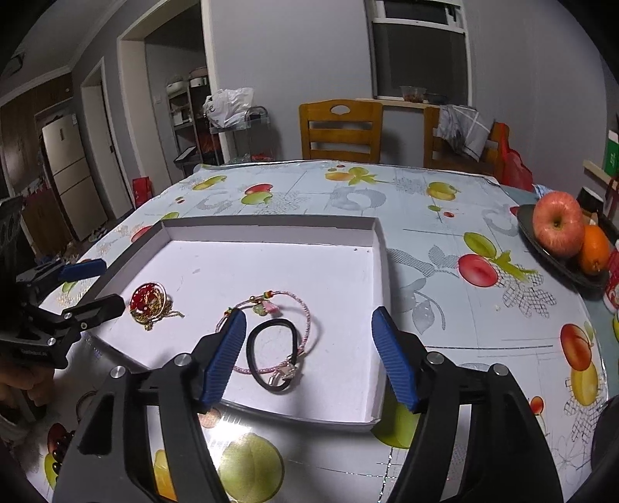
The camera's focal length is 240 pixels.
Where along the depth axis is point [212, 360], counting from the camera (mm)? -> 76 mm.
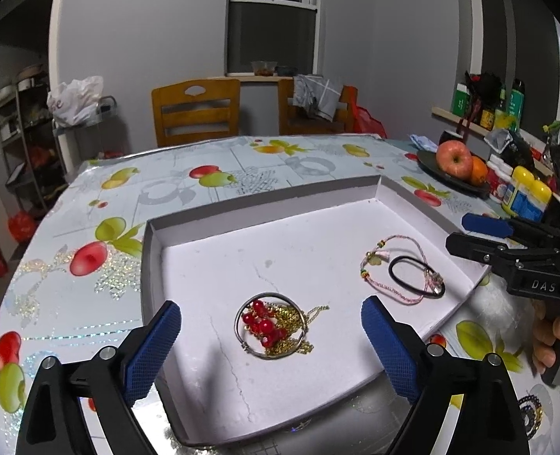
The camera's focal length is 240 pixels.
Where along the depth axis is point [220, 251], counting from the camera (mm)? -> 223 mm.
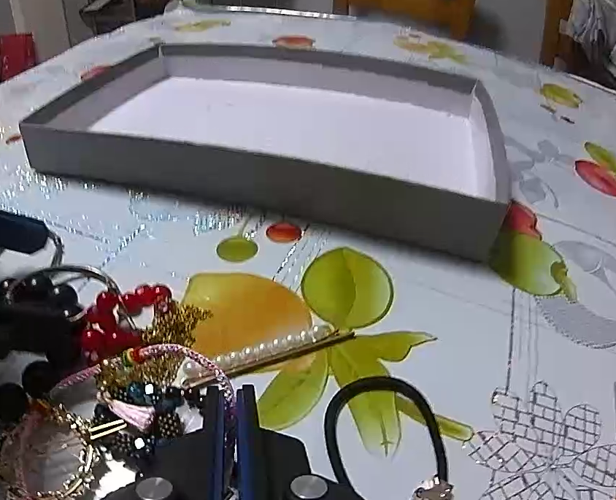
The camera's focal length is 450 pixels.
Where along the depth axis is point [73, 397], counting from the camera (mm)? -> 144 mm.
